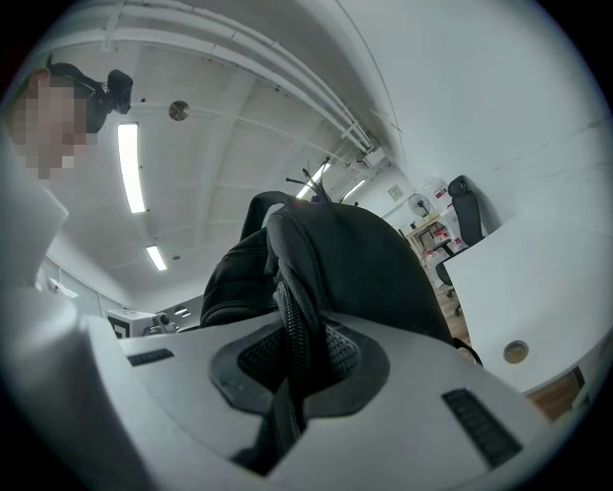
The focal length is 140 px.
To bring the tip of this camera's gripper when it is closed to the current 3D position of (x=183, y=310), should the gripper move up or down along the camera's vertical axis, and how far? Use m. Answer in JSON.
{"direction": "down", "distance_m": 2.485}

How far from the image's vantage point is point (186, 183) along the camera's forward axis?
2.26 m

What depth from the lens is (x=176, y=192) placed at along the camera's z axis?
7.387 ft

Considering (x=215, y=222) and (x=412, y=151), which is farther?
(x=215, y=222)

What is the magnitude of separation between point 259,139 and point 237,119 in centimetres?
61.1

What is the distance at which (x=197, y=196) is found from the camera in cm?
268.4

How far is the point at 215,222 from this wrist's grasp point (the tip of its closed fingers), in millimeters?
4504

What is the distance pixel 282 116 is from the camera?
2122 millimetres

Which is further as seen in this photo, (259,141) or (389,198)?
(389,198)

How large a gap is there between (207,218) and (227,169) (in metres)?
1.58

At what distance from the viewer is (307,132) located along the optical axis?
266.5cm

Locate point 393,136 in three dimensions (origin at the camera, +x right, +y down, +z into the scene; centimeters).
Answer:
(153.0, -186.7, 200.8)

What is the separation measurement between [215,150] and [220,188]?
990 mm

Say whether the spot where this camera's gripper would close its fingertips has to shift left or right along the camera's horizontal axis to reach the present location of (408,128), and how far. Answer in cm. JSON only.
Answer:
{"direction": "right", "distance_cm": 122.8}

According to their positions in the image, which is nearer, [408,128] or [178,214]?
[408,128]

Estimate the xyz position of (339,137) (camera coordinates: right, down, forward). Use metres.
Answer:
(0.818, -2.607, 3.119)

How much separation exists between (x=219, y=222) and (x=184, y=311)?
3.79 meters

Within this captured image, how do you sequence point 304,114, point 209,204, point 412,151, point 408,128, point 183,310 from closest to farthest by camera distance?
1. point 408,128
2. point 412,151
3. point 304,114
4. point 209,204
5. point 183,310

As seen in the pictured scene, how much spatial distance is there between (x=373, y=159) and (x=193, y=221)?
16.534 ft

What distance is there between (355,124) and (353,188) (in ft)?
11.21

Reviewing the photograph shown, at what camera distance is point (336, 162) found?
12.921 feet

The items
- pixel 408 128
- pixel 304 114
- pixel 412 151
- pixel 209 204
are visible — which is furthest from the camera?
pixel 209 204

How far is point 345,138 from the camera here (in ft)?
10.45

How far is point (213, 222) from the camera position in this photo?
367.9 cm

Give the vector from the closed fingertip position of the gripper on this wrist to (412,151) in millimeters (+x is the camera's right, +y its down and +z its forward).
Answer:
(1690, -1490, 1682)

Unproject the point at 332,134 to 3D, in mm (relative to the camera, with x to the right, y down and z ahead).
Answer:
(620, -2551, 2961)

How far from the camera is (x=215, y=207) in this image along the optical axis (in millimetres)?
3318
